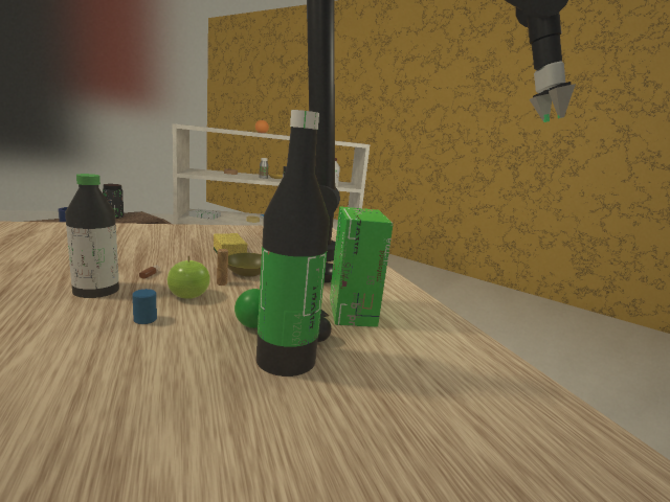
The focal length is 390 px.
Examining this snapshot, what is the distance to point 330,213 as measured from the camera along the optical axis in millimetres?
871

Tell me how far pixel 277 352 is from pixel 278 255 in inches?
4.66

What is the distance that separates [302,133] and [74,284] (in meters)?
0.451

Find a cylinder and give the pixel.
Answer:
(222, 267)

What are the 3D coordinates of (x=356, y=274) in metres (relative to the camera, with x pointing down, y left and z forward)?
(0.035, -0.032, 0.583)

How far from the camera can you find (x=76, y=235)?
57.7 cm

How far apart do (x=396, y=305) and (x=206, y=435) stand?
0.415 meters

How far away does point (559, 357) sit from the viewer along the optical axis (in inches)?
92.76

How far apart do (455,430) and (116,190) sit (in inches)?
64.87

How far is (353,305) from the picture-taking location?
0.597 m

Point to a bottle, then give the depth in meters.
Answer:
(91, 241), 0.584 meters

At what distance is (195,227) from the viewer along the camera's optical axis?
1083 millimetres

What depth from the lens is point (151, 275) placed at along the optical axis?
712 millimetres

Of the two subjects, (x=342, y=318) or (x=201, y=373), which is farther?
(x=342, y=318)

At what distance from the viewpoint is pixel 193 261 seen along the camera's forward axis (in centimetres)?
63.6

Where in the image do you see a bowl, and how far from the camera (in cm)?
(245,263), 81.3 cm

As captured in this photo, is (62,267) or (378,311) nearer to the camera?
(378,311)

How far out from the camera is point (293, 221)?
1.352ft

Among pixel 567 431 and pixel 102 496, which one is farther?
pixel 567 431

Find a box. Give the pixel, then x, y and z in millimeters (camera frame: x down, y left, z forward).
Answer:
[359, 266], at (23, -37, 580)

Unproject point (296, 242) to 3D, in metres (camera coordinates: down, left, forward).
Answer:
(-0.010, 0.041, 0.417)
